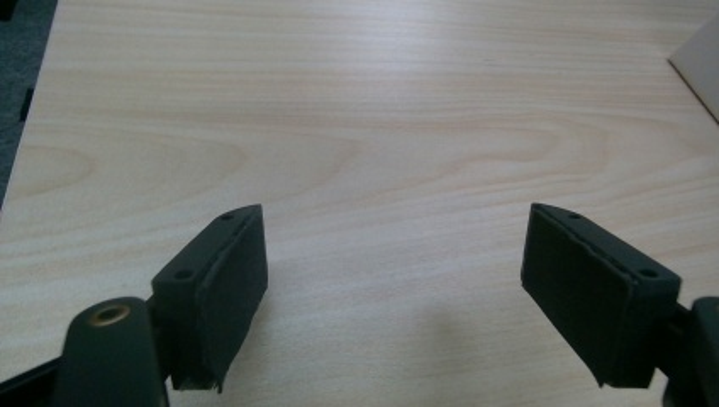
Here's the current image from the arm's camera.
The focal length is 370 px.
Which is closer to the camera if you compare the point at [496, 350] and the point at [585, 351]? Looking at the point at [496, 350] and the point at [585, 351], the camera sits closer to the point at [585, 351].
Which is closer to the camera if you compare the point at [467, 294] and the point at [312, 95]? Looking at the point at [467, 294] and the point at [312, 95], the camera sits closer to the point at [467, 294].
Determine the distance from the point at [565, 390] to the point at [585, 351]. The 3D distance between the point at [565, 390] and the point at [585, 351] comes to 57 millimetres.
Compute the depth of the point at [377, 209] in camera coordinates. In camera coordinates, the point at [377, 209] has a depth of 136 millimetres.
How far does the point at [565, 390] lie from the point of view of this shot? The distance from the camera to the point at [565, 390] is 118 millimetres.
